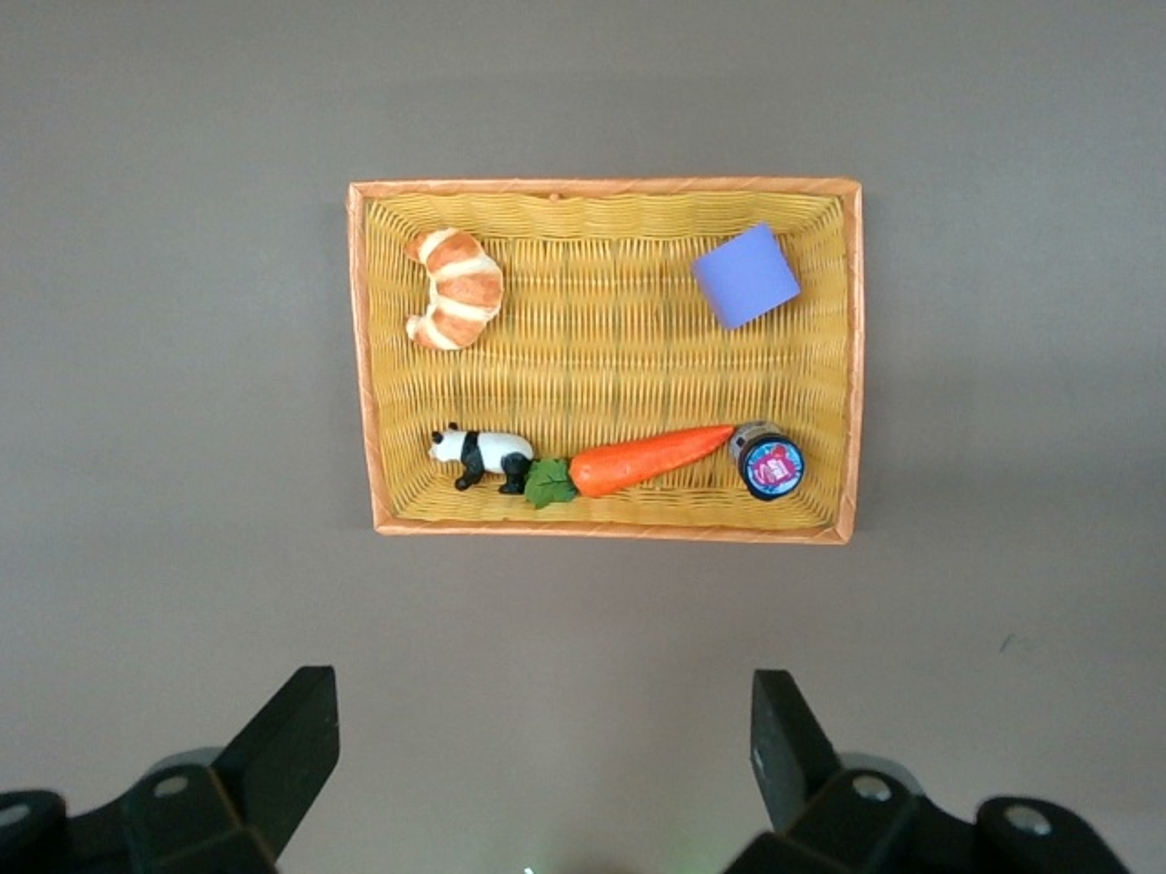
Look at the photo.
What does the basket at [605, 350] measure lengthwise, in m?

Roughly 0.396 m.

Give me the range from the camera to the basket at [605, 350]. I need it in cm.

Somewhere near 61.0 cm.

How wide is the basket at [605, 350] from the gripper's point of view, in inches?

The basket at [605, 350]: about 10.9 in.

